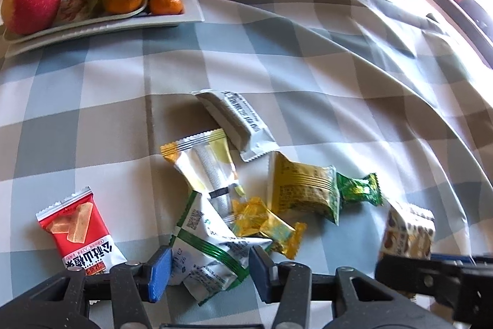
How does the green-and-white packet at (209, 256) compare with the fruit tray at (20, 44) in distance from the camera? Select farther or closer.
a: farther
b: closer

b

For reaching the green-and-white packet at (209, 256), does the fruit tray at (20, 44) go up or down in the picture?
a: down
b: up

a

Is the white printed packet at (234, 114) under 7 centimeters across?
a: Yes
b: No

a

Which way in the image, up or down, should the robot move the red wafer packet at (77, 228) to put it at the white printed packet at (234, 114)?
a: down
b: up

b

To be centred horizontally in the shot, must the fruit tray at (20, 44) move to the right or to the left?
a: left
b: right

b

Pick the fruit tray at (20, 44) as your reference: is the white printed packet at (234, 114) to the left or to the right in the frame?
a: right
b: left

a

